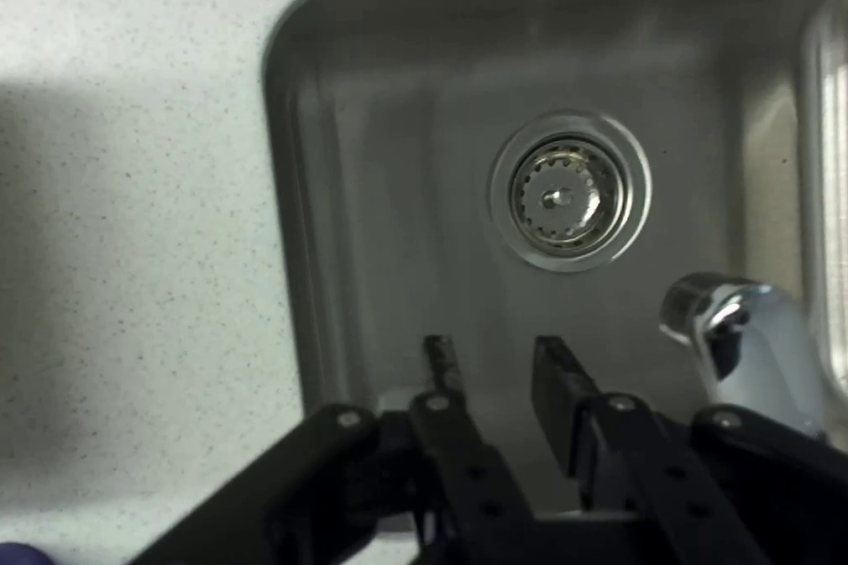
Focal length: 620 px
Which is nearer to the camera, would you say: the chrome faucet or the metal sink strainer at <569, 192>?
The chrome faucet

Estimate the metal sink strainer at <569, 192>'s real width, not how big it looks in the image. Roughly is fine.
~12 cm

